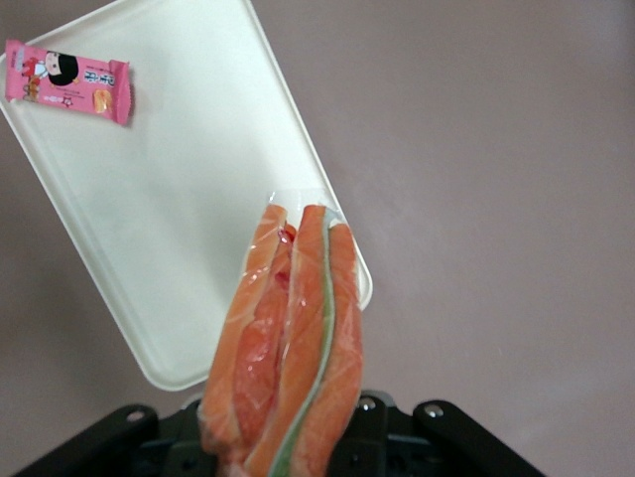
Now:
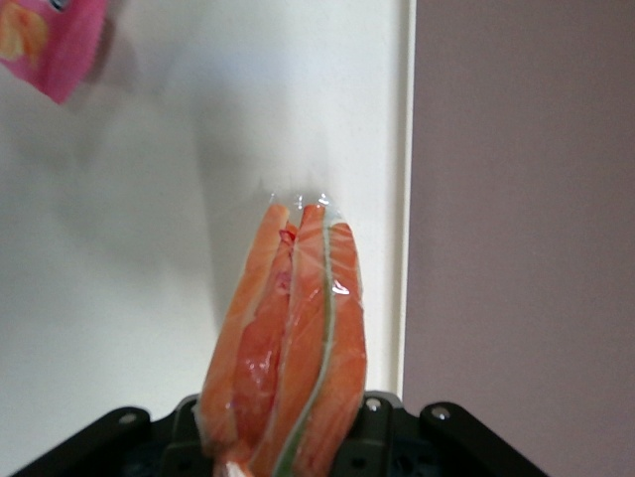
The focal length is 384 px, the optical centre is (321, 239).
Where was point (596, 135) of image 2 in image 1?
[391, 25]
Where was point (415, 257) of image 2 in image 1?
[319, 135]
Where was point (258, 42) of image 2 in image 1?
[193, 63]
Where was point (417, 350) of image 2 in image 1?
[346, 187]
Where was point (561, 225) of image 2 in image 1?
[397, 82]
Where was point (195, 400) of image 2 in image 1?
on the gripper
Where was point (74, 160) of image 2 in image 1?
[136, 153]
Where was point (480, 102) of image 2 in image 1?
[314, 39]
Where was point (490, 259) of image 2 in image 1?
[363, 119]
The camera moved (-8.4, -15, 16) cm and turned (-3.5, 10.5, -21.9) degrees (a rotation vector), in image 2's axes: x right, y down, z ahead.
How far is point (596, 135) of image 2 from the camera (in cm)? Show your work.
In image 1: (391, 25)
Lens distortion: small
Without the rotation = (391, 25) rotated by (3.5, -10.5, 21.9) degrees = (401, 31)
Disparity in x = 401 − 596 = -195 px
Pixels from centre = 401 − 321 = 80 px
Depth = (focal length × move right − pixels from centre × move ahead) ÷ disparity = (384 × (-8.4) − 80 × 16) ÷ (-195) = (-3225.6 − 1280) ÷ (-195) = -4505.6 ÷ (-195) = 23.1 cm
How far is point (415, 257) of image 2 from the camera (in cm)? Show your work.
In image 1: (319, 135)
Lens distortion: small
Without the rotation = (319, 135) rotated by (3.5, -10.5, 21.9) degrees = (294, 102)
Disparity in y = 102 − 257 = -155 px
Pixels from centre = 102 − 239 = -137 px
Depth = (focal length × move down − pixels from centre × move ahead) ÷ disparity = (384 × (-15) − (-137) × 16) ÷ (-155) = (-5760 − (-2192)) ÷ (-155) = -3568 ÷ (-155) = 23.0 cm
